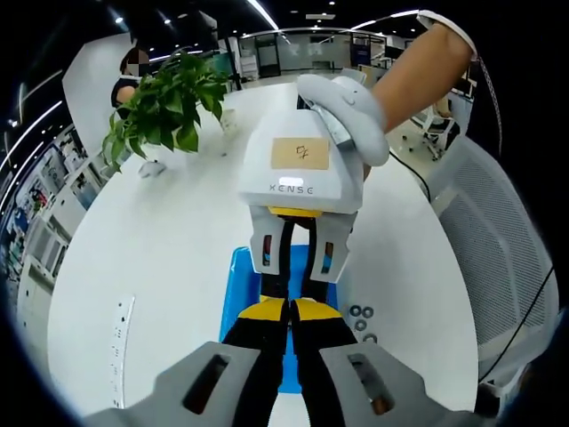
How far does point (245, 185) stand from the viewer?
85 mm

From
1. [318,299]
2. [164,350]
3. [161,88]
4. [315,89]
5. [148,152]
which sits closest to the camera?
[315,89]

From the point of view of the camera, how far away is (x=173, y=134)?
36.7 centimetres

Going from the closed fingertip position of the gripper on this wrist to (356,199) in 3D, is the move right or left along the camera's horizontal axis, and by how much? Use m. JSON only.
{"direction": "right", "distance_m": 0.033}

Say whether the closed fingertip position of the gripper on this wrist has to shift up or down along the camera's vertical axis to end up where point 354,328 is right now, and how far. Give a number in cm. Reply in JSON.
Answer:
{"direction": "down", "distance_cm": 8.3}

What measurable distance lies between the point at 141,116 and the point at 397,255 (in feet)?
1.927

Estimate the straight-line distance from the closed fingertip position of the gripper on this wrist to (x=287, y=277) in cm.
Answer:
4.6

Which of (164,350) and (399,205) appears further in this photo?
(399,205)

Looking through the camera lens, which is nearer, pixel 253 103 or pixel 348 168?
pixel 348 168

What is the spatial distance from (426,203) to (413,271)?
0.165m

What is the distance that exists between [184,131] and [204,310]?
15.29 inches

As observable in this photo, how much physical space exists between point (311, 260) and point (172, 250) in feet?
0.905

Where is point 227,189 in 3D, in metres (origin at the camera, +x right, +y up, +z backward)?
(-0.133, 0.056, -0.395)

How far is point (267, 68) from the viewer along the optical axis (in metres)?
4.731

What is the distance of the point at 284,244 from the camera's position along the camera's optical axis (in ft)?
0.519

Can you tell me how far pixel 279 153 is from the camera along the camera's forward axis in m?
0.080

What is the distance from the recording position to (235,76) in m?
1.279

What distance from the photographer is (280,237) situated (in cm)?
15.4

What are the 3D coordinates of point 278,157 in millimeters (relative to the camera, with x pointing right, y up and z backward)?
(-4, 25, -80)

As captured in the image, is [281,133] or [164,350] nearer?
[281,133]

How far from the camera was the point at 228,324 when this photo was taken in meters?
0.170

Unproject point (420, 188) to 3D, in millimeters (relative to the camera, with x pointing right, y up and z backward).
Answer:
(291, 58, -336)

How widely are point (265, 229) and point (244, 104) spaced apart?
1010 mm

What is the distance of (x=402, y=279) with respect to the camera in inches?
8.70

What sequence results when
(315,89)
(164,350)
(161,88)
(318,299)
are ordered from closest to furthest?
(315,89)
(318,299)
(164,350)
(161,88)

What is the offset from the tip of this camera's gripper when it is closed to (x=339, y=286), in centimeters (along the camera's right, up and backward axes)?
(6.6, -3.7, -11.8)

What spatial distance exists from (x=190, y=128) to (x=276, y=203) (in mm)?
414
